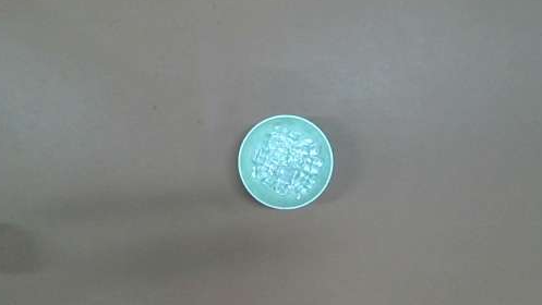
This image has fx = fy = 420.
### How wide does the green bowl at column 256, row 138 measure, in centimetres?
13.5 centimetres

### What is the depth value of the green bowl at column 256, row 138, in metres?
0.619 metres

